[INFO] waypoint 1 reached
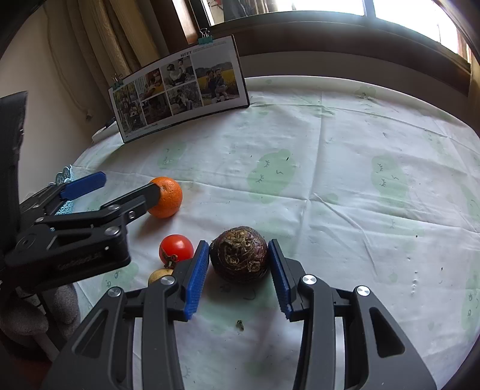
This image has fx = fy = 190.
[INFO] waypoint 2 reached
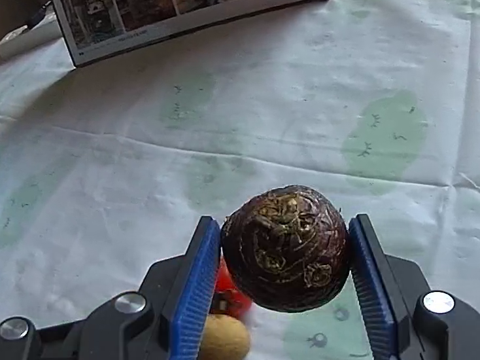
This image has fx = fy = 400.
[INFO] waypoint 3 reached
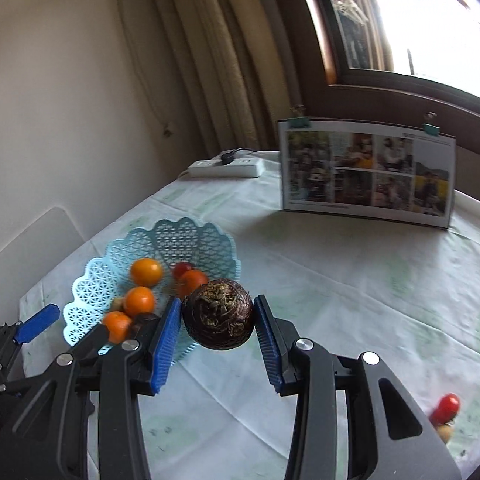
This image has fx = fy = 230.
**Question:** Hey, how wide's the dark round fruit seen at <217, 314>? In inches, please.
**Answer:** Around 1.5 in across.

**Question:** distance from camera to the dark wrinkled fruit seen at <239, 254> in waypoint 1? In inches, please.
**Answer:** Its depth is about 4.3 in.

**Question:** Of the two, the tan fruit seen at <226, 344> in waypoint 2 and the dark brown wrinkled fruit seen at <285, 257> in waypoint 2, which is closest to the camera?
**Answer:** Going with the dark brown wrinkled fruit.

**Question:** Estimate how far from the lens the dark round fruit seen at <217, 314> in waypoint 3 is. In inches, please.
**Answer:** The camera is 4.2 in from the dark round fruit seen at <217, 314> in waypoint 3.

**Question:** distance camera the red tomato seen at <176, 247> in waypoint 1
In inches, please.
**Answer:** Maybe 4.9 in.

